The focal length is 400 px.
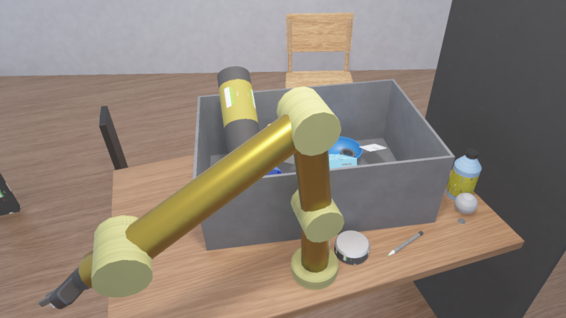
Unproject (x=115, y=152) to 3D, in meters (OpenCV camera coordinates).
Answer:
(-0.890, -0.035, 2.109)

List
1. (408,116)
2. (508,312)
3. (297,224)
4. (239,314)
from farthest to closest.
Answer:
1. (508,312)
2. (408,116)
3. (297,224)
4. (239,314)

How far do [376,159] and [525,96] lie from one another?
441 millimetres

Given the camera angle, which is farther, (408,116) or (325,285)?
(408,116)

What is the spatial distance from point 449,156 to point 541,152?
1.138ft

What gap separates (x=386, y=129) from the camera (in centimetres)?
131.3

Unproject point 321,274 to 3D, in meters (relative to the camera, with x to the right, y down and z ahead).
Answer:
(0.086, 0.260, 0.892)

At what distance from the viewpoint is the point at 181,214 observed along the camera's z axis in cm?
59.8

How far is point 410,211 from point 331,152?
0.359 m

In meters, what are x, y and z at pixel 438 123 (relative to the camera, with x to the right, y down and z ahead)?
(0.578, -0.131, 1.481)

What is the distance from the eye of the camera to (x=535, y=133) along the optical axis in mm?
1075

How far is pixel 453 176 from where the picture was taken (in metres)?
1.086

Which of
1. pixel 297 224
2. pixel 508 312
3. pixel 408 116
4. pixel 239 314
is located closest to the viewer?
pixel 239 314

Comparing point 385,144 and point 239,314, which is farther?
point 385,144

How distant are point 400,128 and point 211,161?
1.966ft

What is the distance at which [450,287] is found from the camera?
5.334 feet

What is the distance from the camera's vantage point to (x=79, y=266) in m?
0.619

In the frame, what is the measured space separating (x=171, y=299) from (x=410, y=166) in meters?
0.620

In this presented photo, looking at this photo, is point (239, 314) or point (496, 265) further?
point (496, 265)

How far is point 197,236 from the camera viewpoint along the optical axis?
3.393 feet

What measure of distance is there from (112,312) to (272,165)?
535 mm

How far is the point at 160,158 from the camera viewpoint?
8.995ft

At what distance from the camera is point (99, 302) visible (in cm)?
187.5
